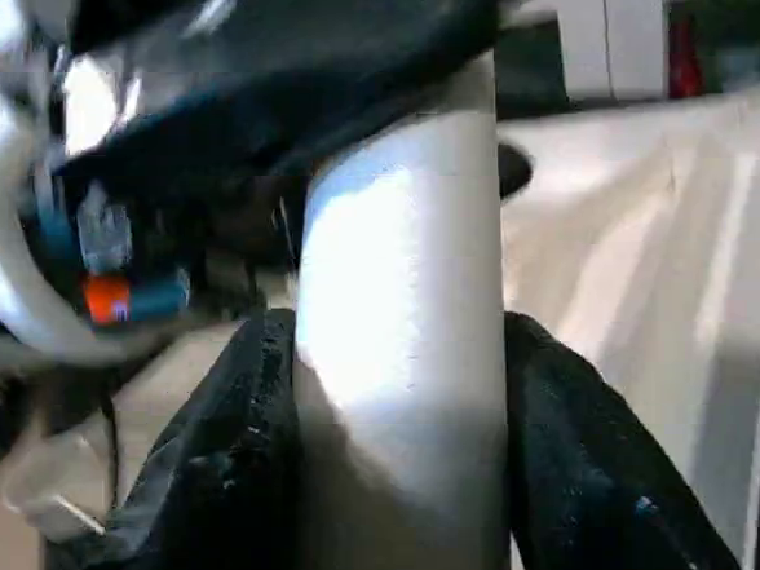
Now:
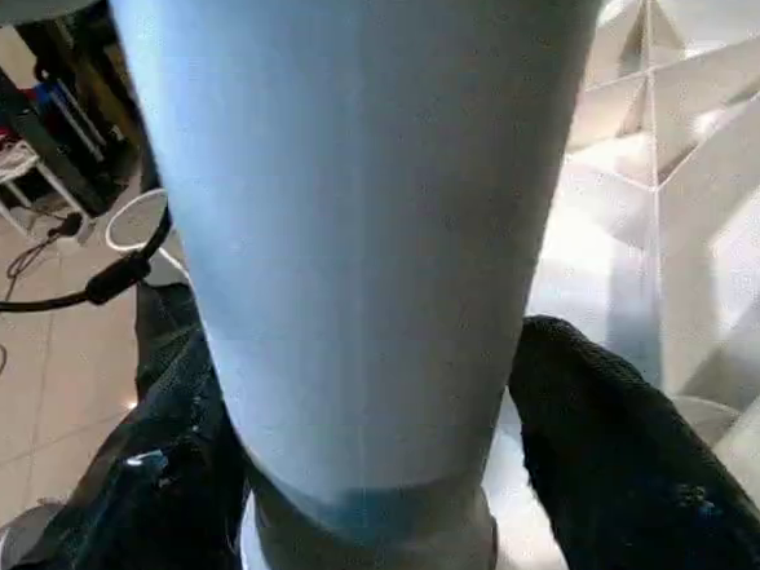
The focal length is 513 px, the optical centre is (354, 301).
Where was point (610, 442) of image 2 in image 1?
on the gripper
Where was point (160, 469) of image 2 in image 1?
on the gripper
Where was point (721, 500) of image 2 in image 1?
on the gripper
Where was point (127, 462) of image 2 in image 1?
on the gripper
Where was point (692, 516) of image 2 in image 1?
on the gripper
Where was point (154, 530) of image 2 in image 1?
on the gripper
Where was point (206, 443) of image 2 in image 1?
on the gripper
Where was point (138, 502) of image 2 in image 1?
on the gripper
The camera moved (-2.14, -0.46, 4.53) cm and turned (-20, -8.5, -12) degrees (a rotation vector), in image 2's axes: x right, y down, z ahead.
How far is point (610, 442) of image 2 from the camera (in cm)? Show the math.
Same point in image 1: it moves with the camera, so can't triangulate
Depth ≈ 7.0 cm
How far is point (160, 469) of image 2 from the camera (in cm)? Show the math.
Same point in image 1: it moves with the camera, so can't triangulate
Depth ≈ 6.3 cm
